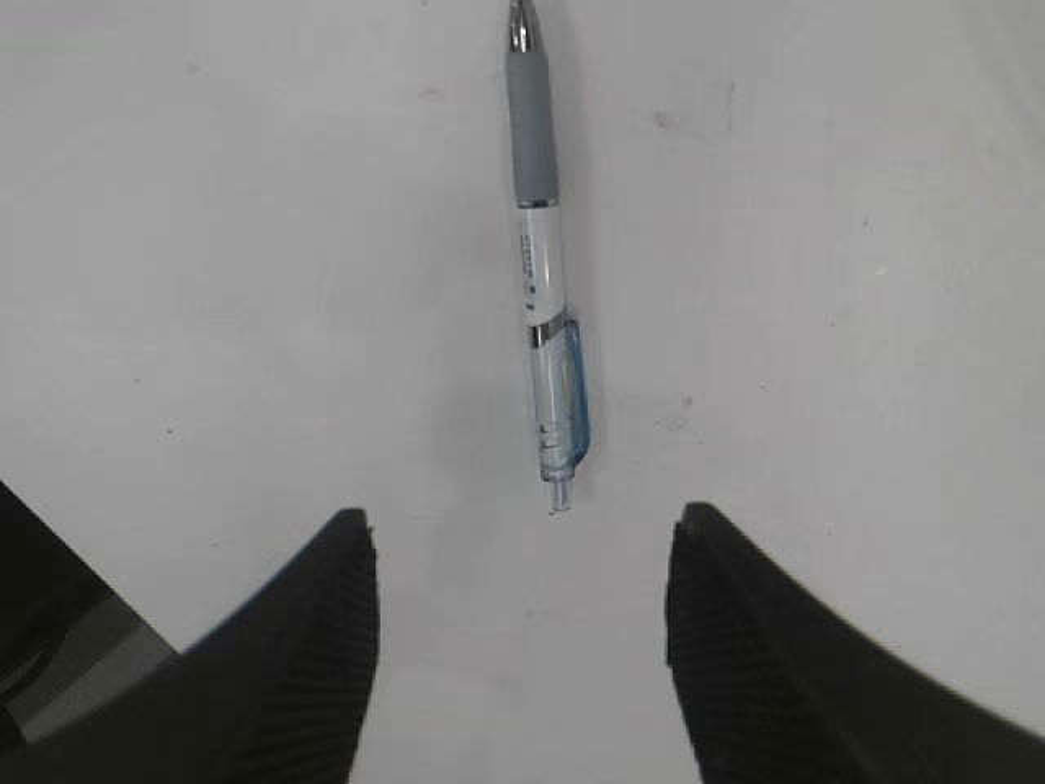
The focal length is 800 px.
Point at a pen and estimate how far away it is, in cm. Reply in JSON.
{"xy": [557, 368], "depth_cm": 23.4}
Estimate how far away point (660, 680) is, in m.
0.272
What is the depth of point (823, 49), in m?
0.214
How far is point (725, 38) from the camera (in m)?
0.215
